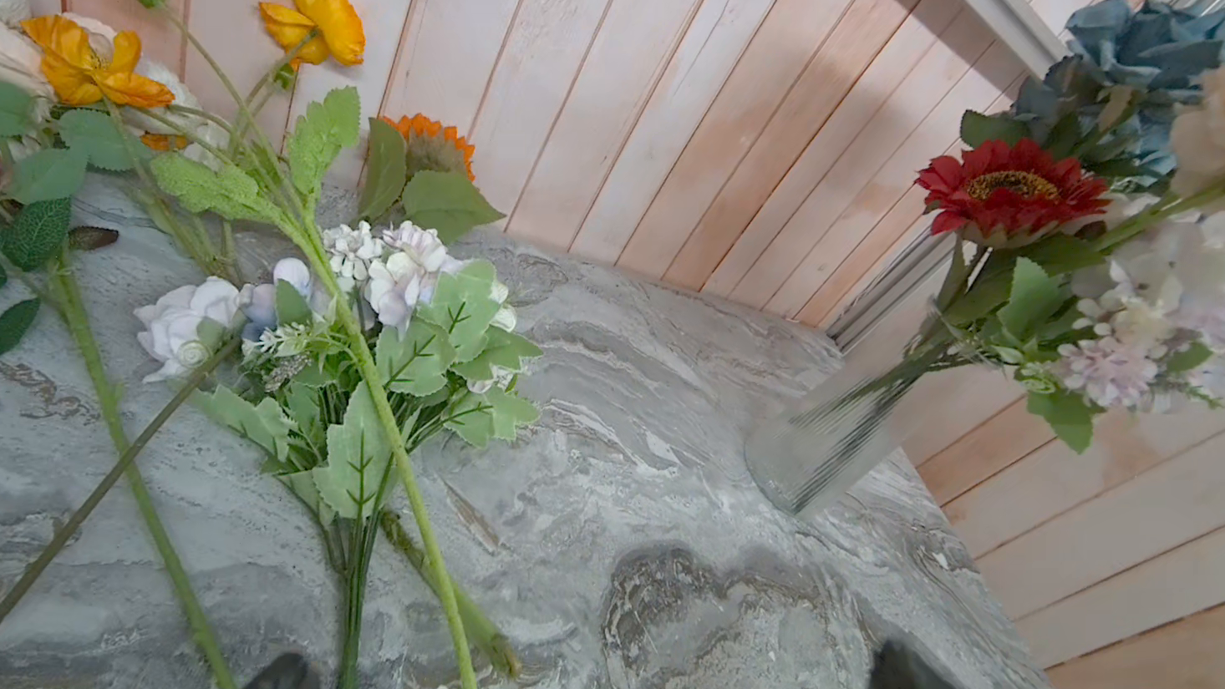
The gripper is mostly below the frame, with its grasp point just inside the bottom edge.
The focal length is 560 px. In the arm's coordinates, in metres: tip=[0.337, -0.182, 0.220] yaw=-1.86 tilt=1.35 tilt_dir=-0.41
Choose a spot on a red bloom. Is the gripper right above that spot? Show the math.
Red bloom: pixel (1003, 192)
Spot straight below the gripper: below the picture
Offset right in the picture ≈ 0.231 m
Offset up in the picture ≈ 0.258 m
Picture right, in the arm's axes = (cos(yaw), sin(yaw)) = (cos(-1.86), sin(-1.86)) = (-0.285, -0.958)
Picture up, in the arm's axes = (-sin(yaw), cos(yaw)) = (0.958, -0.285)
Move = offset right * picture right + offset up * picture up = 0.231 * (-0.285, -0.958) + 0.258 * (0.958, -0.285) = (0.181, -0.295) m
Target = tip + move = (0.337, -0.182) + (0.181, -0.295) = (0.518, -0.477) m
Distance to move = sqrt(0.181^2 + (-0.295)^2) = 0.346 m
Lined up (within 0.02 m)? 0.346 >= 0.02, so no
